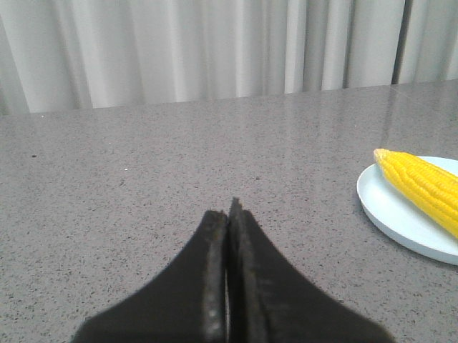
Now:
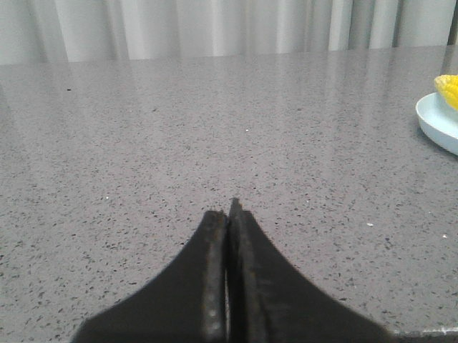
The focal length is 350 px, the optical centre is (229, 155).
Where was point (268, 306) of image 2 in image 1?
on the gripper
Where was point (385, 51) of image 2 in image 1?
[336, 91]
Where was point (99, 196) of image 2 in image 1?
[75, 307]
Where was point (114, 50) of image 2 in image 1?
[77, 99]
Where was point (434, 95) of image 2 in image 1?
[374, 166]
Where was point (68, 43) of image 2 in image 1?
[29, 96]
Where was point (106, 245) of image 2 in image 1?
out of view
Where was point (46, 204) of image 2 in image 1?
[27, 319]
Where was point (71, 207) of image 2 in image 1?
[50, 323]
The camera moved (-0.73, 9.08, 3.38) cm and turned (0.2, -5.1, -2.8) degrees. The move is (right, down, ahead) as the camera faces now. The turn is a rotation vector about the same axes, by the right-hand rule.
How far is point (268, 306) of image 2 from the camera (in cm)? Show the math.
In image 1: it moves with the camera, so can't triangulate
Estimated depth ≈ 6.5 cm
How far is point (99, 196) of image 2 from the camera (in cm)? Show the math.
In image 1: (75, 307)
Lens distortion: small
With the camera's turn undone = (75, 307) rotated by (-0.2, 5.1, 2.8) degrees = (104, 296)
Parallax in y = 296 − 196 = 100 px
Pixels from centre = 296 − 155 = 141 px
Depth = (focal length × move down − pixels from centre × move ahead) / parallax = (350 × 9.08 − 141 × 3.38) / 100 = (3178 − 476.58) / 100 = 2701.42 / 100 = 27.0 cm
